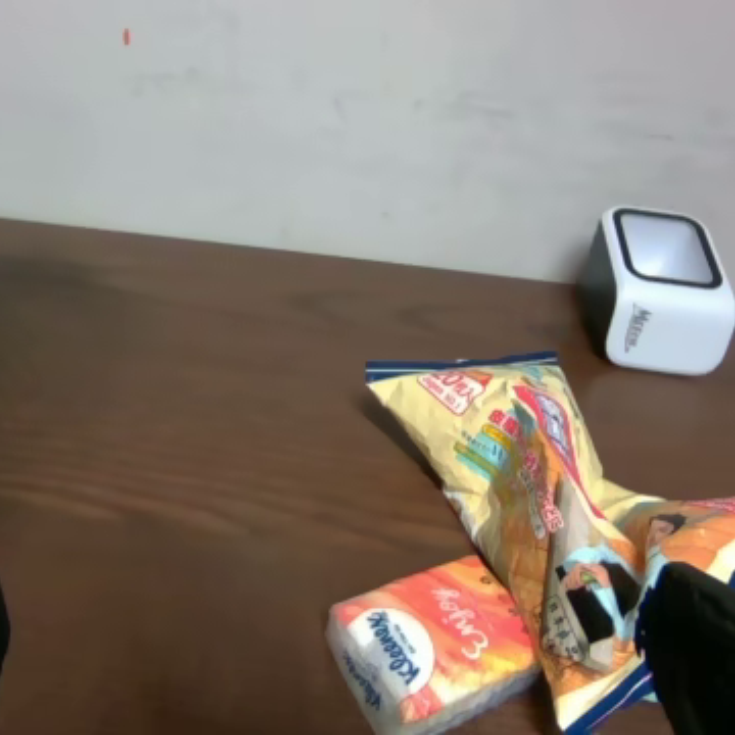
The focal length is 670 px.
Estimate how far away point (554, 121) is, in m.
0.538
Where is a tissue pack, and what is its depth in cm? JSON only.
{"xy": [448, 638], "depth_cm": 24.2}
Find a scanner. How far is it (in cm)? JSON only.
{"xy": [664, 290], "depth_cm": 46.1}
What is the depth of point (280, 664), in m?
0.262
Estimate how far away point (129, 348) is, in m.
0.447
